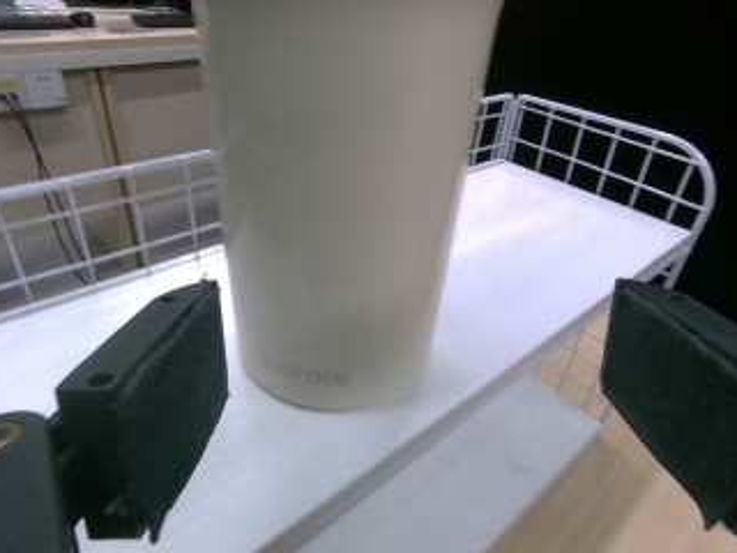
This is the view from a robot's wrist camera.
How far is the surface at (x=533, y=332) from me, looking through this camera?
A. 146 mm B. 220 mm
B
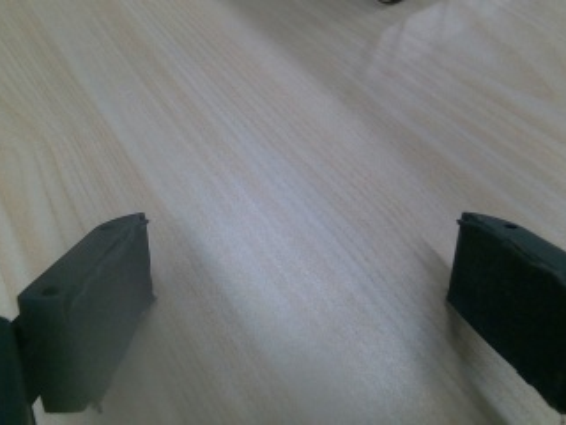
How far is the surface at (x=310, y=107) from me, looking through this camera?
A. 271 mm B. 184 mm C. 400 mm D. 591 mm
B
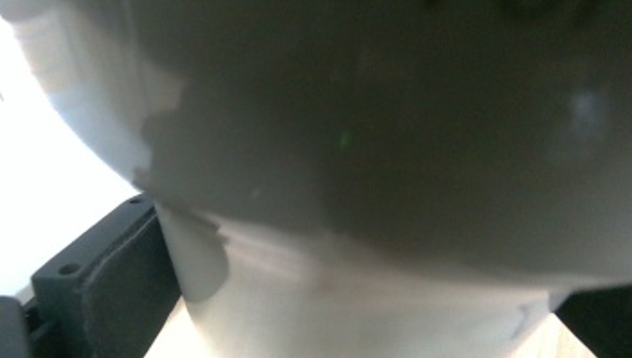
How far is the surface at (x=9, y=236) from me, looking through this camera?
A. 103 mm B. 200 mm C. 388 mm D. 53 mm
B
